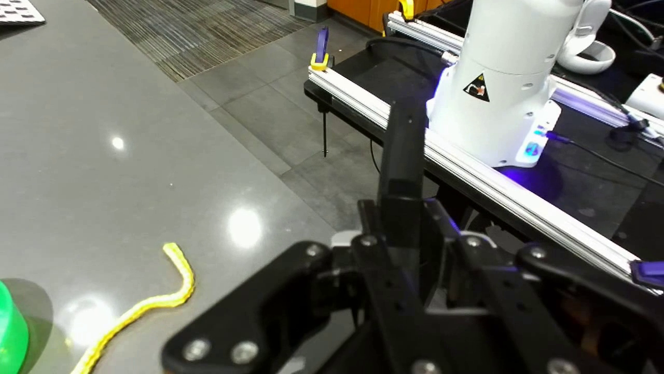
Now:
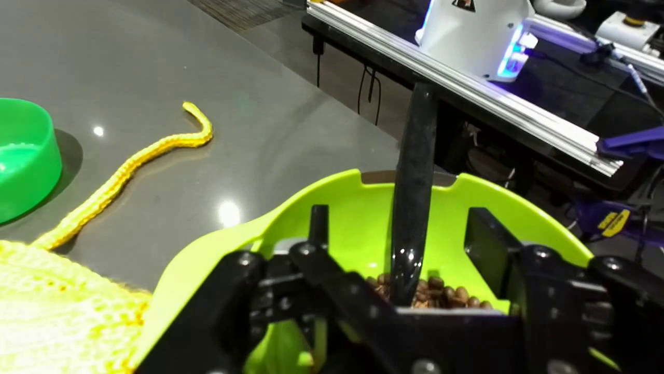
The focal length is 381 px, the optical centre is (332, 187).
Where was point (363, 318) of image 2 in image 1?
on the gripper
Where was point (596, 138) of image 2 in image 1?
[631, 257]
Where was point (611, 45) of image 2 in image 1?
[644, 122]
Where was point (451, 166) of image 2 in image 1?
hidden
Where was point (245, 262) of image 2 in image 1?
on the gripper
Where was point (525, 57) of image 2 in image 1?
[546, 139]
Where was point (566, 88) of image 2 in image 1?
[594, 174]
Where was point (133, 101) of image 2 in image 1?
[113, 235]
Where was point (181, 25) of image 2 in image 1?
[171, 124]
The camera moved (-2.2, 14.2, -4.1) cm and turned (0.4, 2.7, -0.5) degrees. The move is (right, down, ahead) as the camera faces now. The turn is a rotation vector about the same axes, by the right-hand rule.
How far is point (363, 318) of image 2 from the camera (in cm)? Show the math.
In image 1: it moves with the camera, so can't triangulate
Depth by eye: about 8.4 cm
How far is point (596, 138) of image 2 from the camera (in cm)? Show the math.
In image 1: (631, 257)
Lens distortion: small
Without the rotation = (631, 257) rotated by (-0.4, -2.7, 0.5) degrees = (603, 260)
Parallax in y = 260 - 138 = 122 px
Pixels from centre = 260 - 187 = 73 px
Depth = (focal length * move down - pixels from centre * move ahead) / parallax = (381 * 14.2 - 73 * (-4.1)) / 122 = (5410.2 - (-299.3)) / 122 = 5709.5 / 122 = 46.8 cm
